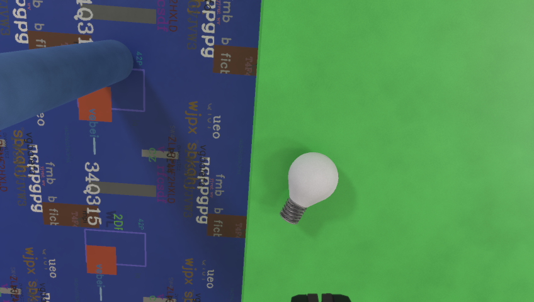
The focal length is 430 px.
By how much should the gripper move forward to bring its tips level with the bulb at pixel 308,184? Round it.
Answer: 20 centimeters
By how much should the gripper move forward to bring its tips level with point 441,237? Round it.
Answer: 24 centimeters
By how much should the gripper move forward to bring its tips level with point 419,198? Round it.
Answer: 24 centimeters
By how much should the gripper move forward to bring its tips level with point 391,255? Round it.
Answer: 24 centimeters
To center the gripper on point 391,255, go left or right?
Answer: right
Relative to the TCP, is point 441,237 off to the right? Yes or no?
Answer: yes
